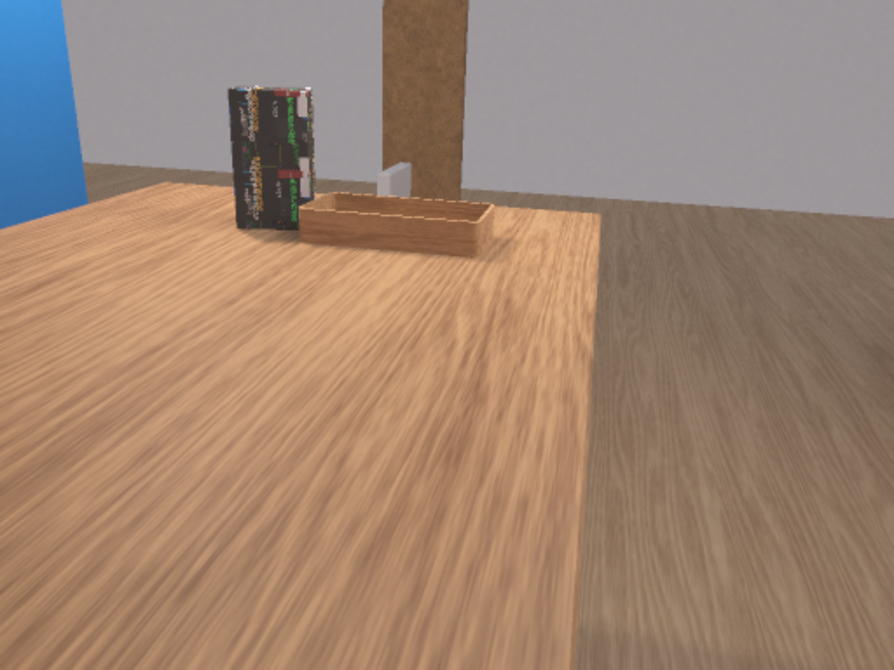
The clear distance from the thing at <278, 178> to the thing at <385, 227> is 6 millimetres.
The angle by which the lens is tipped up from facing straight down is 69 deg.
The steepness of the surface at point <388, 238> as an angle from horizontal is 90 deg.
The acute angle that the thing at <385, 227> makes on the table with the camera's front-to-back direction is 79 deg.
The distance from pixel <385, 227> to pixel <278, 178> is 136 millimetres.
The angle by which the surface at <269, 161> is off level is 90 deg.
